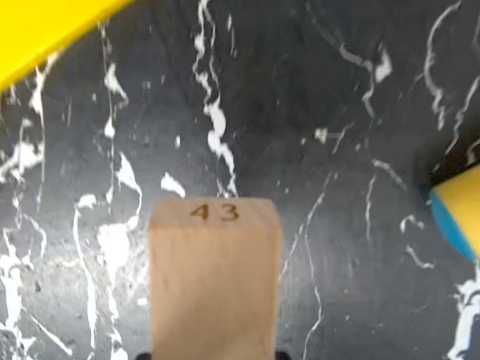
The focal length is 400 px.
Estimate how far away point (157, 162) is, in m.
0.159
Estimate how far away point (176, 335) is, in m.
0.076
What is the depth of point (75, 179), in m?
0.164
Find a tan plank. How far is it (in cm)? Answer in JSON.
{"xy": [215, 239], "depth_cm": 7.2}
